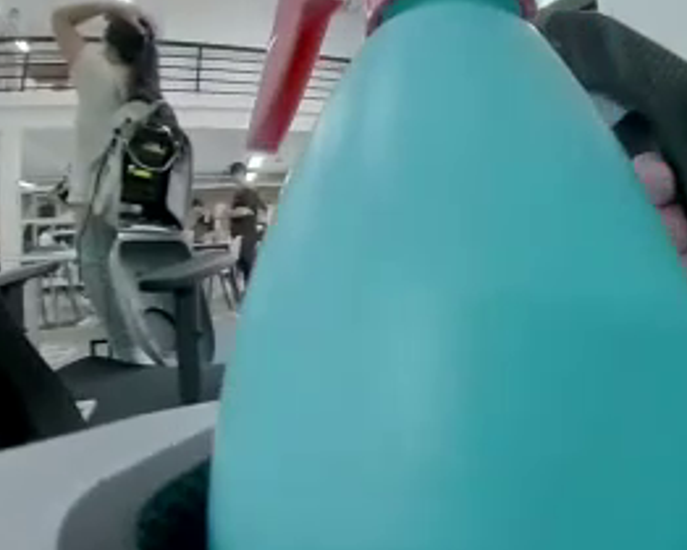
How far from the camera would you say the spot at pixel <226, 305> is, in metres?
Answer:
Depth: 4.94 metres.
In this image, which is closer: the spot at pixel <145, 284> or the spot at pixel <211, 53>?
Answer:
The spot at pixel <145, 284> is nearer the lens.
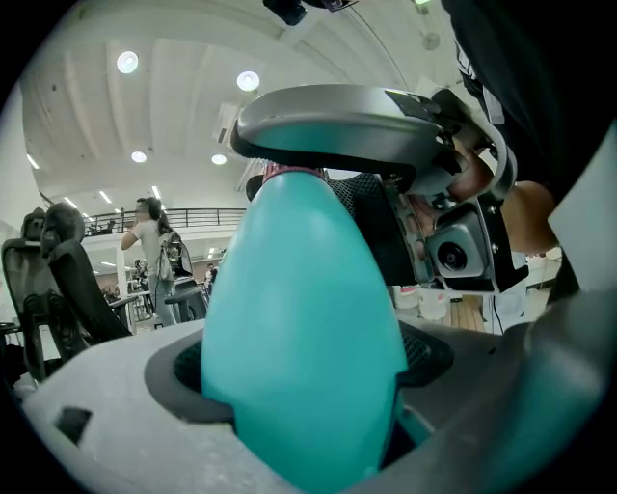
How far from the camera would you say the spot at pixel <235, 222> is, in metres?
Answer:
Depth: 5.86 metres.
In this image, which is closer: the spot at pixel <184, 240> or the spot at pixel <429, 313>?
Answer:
The spot at pixel <429, 313> is nearer the lens.
